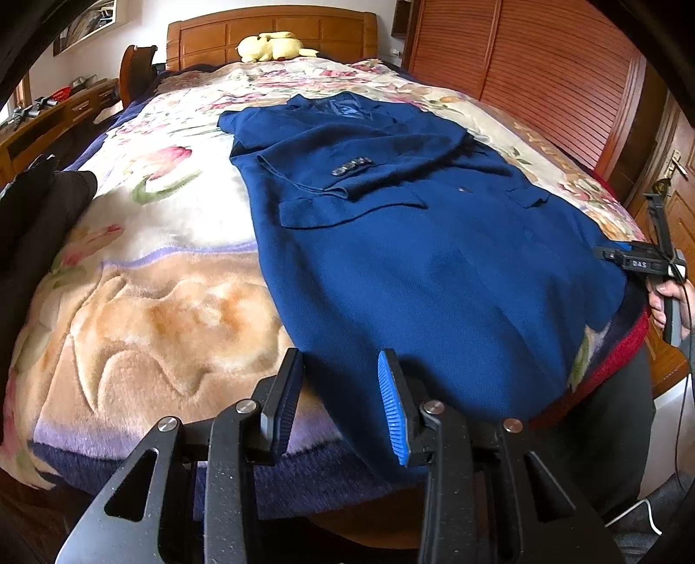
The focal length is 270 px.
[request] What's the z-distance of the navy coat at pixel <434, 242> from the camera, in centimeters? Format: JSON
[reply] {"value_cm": 18}
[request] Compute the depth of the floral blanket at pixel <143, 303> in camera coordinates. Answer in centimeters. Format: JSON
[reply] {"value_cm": 13}
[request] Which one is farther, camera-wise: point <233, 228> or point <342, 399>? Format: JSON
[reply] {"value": "point <233, 228>"}
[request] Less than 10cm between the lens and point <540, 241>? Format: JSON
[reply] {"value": false}
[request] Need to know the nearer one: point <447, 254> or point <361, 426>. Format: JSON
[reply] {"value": "point <361, 426>"}
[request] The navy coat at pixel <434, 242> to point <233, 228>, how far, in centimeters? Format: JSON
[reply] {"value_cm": 16}
